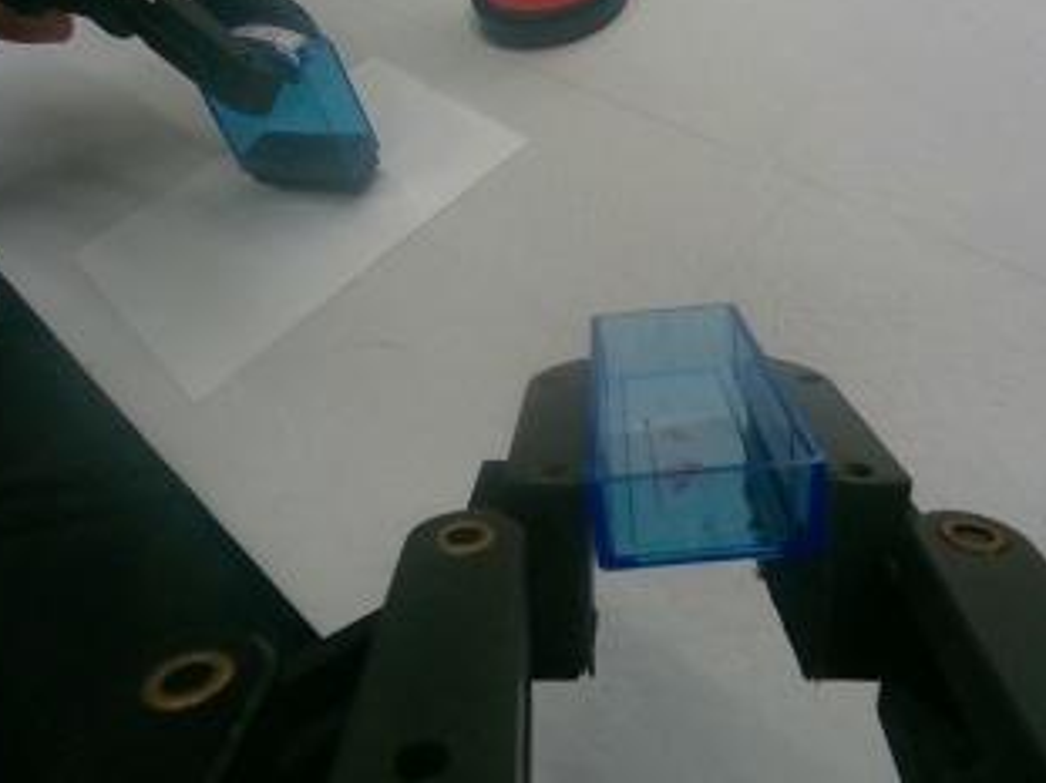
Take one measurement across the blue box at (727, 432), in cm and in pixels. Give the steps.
Real size ≈ 2.4 cm
Endpoints: (590, 442), (805, 427)
Size in pixels = √((805 - 590)² + (442 - 427)²) = 216 px
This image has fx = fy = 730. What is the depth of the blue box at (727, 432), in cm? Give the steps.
Depth = focal length · real size / size in pixels = 730 · 2.4 / 216 = 8.1 cm
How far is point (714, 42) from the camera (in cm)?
29.3
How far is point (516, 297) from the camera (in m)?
0.236
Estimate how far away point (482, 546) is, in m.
0.071
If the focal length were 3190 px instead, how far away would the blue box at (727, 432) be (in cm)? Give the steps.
Depth = focal length · real size / size in pixels = 3190 · 2.4 / 216 = 35.4 cm
